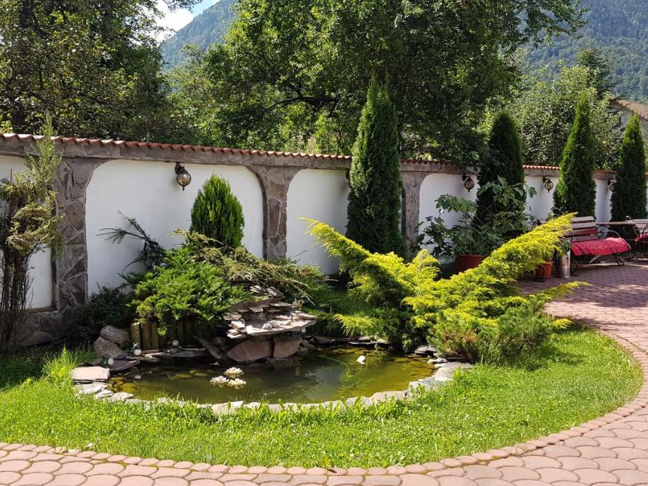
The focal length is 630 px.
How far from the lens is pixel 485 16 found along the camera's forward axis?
12.4m

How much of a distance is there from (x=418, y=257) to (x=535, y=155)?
16.0m

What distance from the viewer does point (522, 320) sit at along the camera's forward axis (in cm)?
670

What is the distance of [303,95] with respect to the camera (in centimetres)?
1761

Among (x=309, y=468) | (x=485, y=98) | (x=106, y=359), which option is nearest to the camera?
(x=309, y=468)

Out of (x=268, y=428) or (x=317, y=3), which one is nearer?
(x=268, y=428)

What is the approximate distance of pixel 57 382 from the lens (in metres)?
5.53

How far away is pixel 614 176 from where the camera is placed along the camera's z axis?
18884 millimetres

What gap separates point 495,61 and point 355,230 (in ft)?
16.0

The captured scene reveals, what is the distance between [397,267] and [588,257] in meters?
8.50

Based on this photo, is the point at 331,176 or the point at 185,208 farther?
the point at 331,176

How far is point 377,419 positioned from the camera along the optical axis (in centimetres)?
474

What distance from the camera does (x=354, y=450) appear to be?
4068 mm

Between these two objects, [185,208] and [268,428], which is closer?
[268,428]

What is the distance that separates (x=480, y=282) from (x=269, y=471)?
4.64 meters

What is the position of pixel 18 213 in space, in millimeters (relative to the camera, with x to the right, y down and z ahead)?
(-3174, -309, 6379)

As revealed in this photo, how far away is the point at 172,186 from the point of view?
891 centimetres

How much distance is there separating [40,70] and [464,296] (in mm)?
12589

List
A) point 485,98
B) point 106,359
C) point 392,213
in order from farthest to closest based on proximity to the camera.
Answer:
1. point 485,98
2. point 392,213
3. point 106,359

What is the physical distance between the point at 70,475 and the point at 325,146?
61.3 ft

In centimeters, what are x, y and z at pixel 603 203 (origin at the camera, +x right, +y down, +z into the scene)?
(814, -116, 1890)

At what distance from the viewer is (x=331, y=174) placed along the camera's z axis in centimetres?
1154

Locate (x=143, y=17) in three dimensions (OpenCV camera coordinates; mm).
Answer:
(-5687, -7122, 19593)
